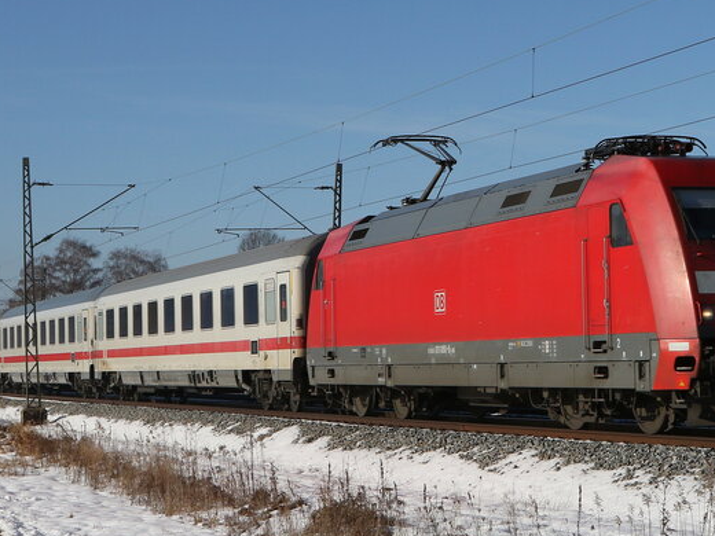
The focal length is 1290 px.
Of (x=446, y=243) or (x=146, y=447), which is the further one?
(x=146, y=447)

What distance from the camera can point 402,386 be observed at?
2363cm

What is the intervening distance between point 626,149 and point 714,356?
4.00 meters

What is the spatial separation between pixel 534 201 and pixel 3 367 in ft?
135

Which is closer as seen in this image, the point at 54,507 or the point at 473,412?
the point at 54,507

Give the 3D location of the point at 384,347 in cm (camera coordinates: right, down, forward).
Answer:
(51, 144, 2389)

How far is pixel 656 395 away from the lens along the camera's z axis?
17.0 m

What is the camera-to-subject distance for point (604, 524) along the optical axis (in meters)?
13.0

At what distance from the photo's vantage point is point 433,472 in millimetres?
18237

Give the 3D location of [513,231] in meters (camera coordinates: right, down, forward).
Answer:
(2.34, -0.54, 19.30)

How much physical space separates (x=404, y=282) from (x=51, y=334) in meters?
29.6

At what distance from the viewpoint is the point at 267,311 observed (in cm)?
2992

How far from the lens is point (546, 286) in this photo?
18407mm

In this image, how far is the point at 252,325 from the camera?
30.9 meters

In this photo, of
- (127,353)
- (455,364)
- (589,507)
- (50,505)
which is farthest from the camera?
(127,353)

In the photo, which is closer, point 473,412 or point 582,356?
point 582,356

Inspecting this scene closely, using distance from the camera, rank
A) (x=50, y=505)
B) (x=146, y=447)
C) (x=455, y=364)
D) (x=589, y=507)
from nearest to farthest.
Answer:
(x=589, y=507), (x=50, y=505), (x=455, y=364), (x=146, y=447)

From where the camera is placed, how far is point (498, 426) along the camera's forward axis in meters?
20.8

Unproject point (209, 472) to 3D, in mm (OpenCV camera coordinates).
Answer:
(-2133, 2986, 19605)

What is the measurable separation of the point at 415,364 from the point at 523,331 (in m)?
3.84

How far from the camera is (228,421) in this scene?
93.2ft

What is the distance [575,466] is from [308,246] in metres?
13.4

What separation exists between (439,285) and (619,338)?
5434mm
